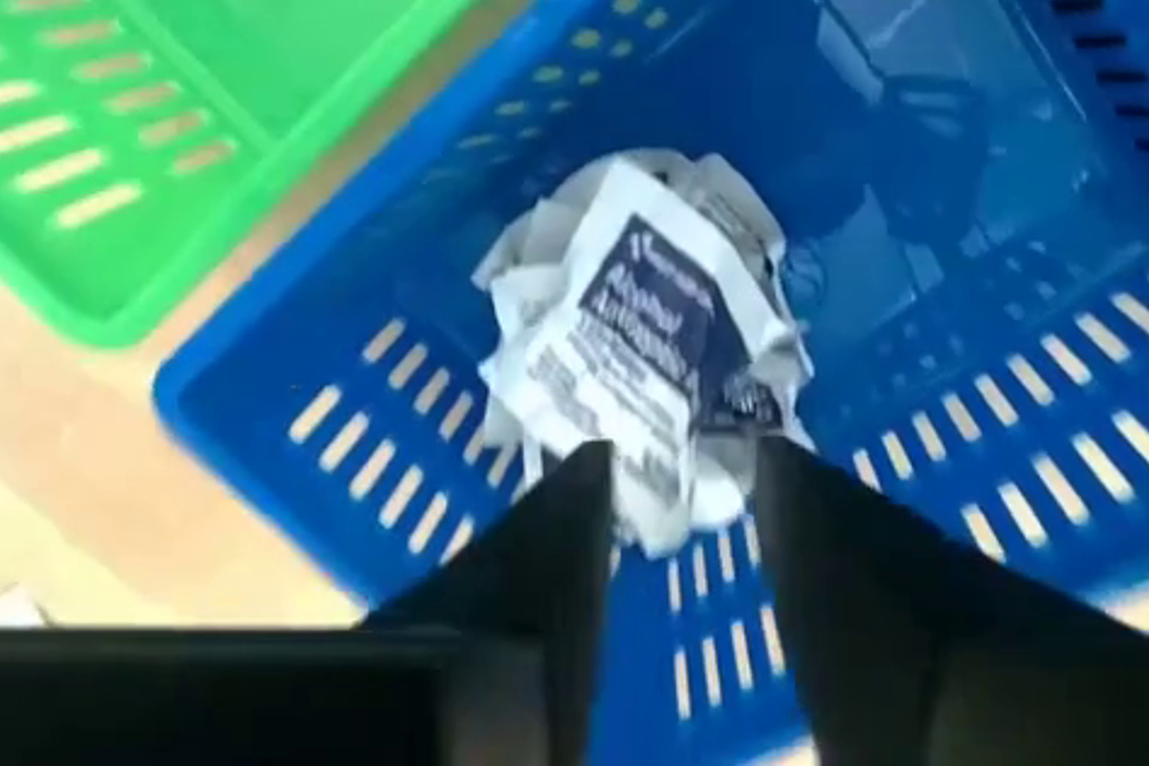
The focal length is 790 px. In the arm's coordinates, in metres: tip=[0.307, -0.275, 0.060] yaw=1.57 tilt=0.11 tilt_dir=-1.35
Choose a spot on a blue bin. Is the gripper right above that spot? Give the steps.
Blue bin: at (1029, 90)
Going straight down, the gripper lands at: (680, 414)
Error right in the picture ≈ 0.057 m
Error up in the picture ≈ 0.047 m
Picture right, in the arm's axes = (cos(yaw), sin(yaw)) = (cos(1.57), sin(1.57)) = (0.001, 1.000)
Picture up, in the arm's axes = (-sin(yaw), cos(yaw)) = (-1.000, 0.001)
Move = error right × picture right + error up × picture up = 0.057 × (0.001, 1.000) + 0.047 × (-1.000, 0.001) = (-0.047, 0.057) m
Goal = tip + move = (0.307, -0.275) + (-0.047, 0.057) = (0.260, -0.218) m
Length of the move = √((-0.047)² + 0.057²) = 0.074 m
Lined up (within 0.02 m)? 0.074 ≥ 0.02, so no
